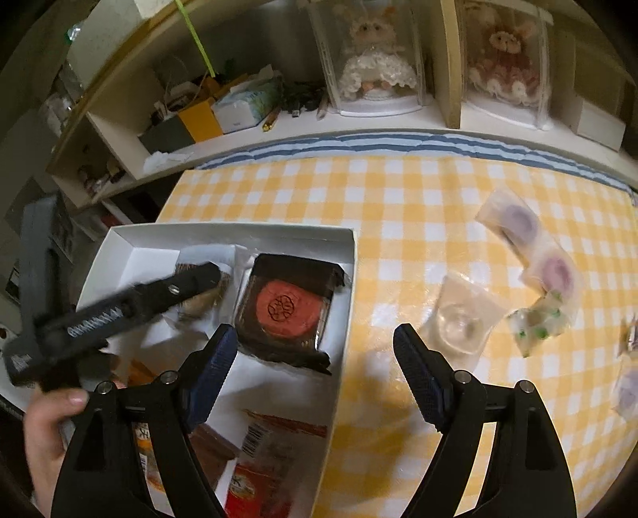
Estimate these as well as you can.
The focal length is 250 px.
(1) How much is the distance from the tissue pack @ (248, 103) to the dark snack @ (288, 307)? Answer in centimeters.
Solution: 37.6
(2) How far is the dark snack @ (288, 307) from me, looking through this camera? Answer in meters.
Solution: 0.166
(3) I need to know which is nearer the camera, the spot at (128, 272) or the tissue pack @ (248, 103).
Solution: spot at (128, 272)
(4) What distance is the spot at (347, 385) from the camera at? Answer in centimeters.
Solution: 15.9
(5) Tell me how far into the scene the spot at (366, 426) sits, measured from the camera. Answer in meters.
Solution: 0.141
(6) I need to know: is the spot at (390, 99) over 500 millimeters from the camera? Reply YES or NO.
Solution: NO
